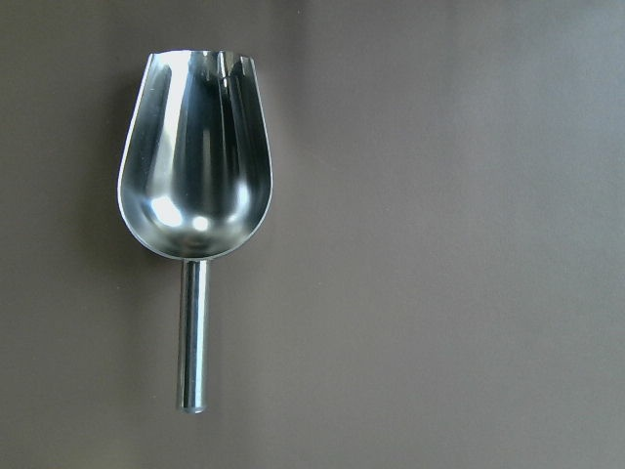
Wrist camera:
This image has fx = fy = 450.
Taking depth into account, point (246, 139) and point (41, 21) are 7 inches apart.
Point (284, 430) appears at a camera distance of 13 inches.
The distance from the camera to point (323, 117) is 12 inches.
The distance from the camera to point (41, 21) is 12 inches.
